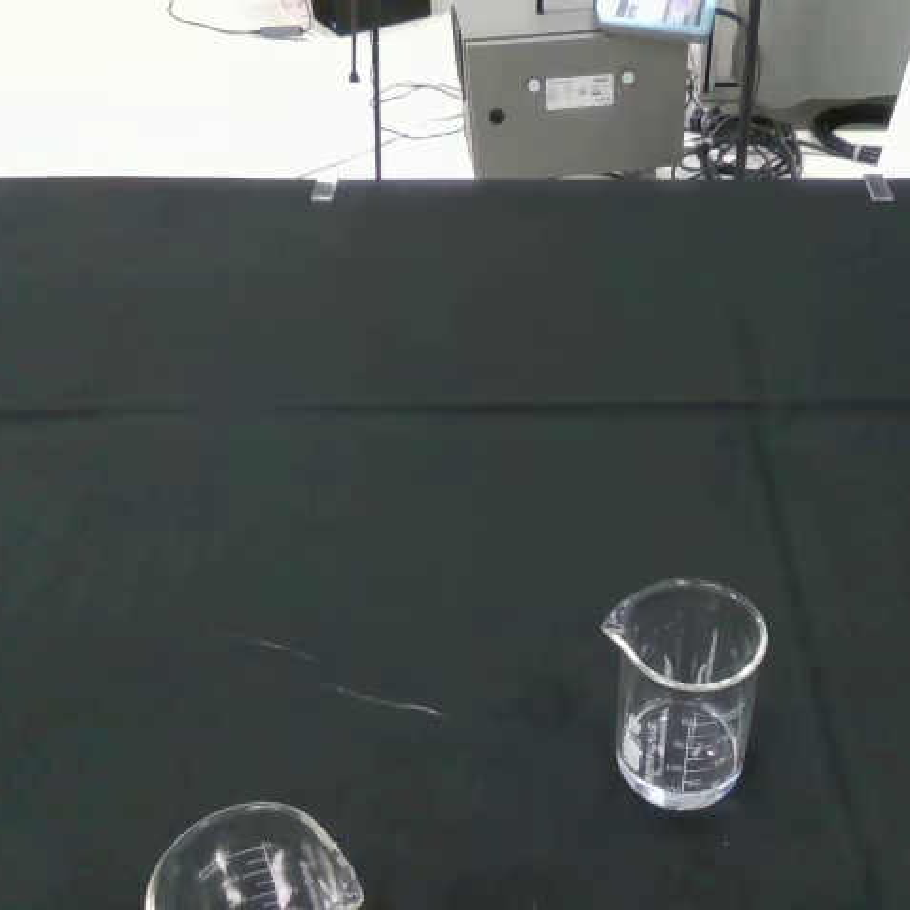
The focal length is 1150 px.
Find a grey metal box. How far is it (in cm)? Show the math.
Location: (565, 86)
Opposite edges: (463, 89), (685, 89)
Size in the image = 685 - 463 = 222 px
True size ≈ 41.3 cm
Distance = focal length * true size / size in the image = 1150 * 41.3 / 222 = 213.9 cm
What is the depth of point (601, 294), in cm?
90.5
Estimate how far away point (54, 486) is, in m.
0.724
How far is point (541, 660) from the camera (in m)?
0.629
